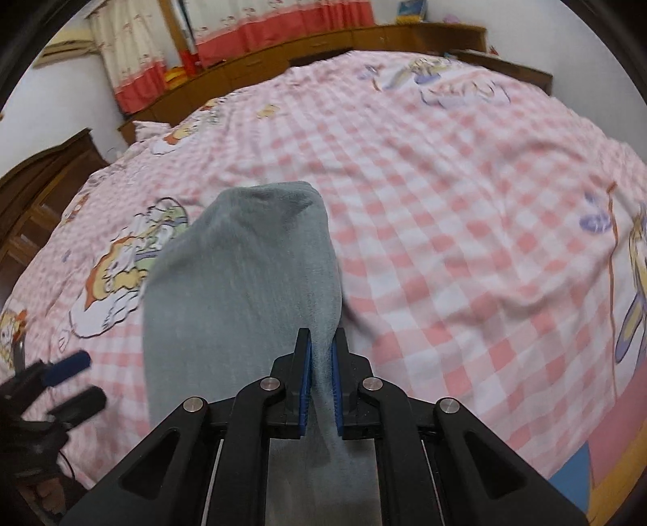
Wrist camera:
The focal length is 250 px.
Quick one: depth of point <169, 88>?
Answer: 143.2 cm.
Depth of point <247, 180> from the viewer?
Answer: 30.9 cm.
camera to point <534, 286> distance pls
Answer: 12.4 cm.
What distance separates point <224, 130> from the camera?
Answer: 46.6 cm.
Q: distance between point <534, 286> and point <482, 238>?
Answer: 5.8 cm.
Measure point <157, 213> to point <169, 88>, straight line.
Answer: 216.6 cm.
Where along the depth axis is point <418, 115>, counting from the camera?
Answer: 29.2 cm.
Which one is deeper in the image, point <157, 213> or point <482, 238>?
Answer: Point <157, 213>.
